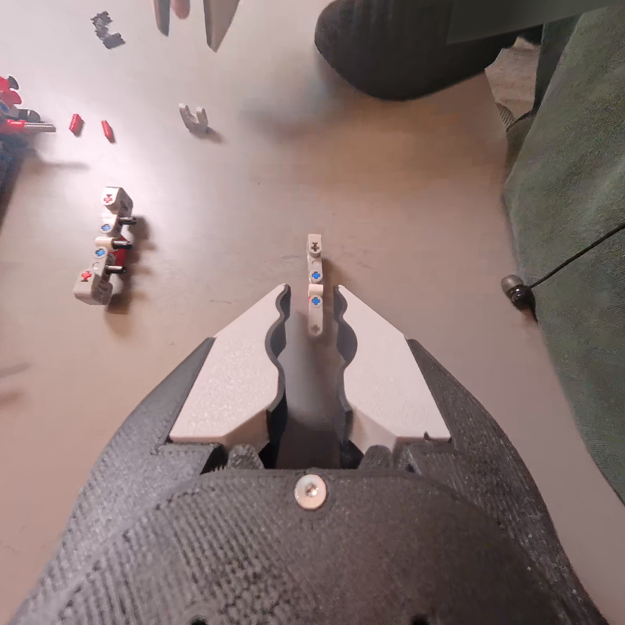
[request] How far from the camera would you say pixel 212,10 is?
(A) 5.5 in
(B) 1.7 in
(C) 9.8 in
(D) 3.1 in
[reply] A
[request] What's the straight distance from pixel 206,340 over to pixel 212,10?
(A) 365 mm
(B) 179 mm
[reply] B
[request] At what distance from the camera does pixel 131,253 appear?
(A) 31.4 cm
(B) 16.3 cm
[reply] B
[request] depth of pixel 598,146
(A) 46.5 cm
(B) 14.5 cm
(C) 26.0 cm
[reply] B
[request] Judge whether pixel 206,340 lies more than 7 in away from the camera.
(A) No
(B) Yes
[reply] A
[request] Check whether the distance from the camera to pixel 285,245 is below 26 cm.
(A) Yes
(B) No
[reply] A
